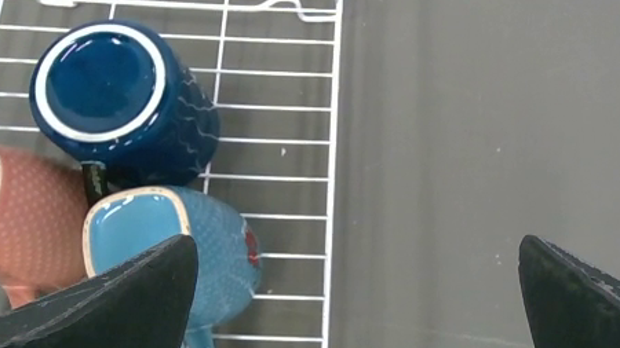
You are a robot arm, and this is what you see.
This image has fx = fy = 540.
- straight-line distance the teal mug @ [130, 220] to the rack @ [255, 30]: 9.5 in
- the dark blue mug @ [117, 103] estimated length: 4.5 in
- estimated width of the dark blue mug @ [117, 103]: 3.1 in
